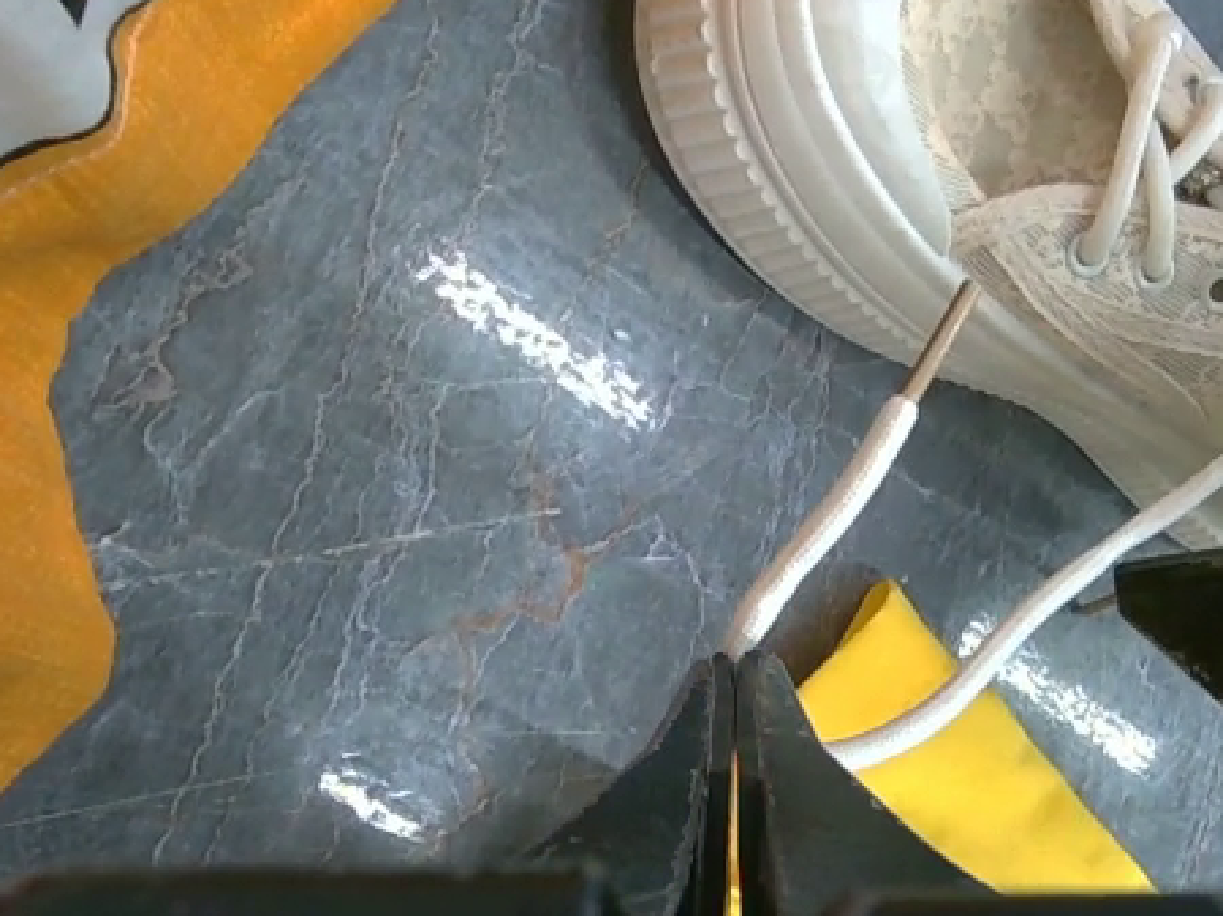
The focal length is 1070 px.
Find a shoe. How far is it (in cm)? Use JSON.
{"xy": [911, 96], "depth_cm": 18.9}
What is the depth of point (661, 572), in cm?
23.0
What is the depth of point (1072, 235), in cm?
20.6
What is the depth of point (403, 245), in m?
0.195
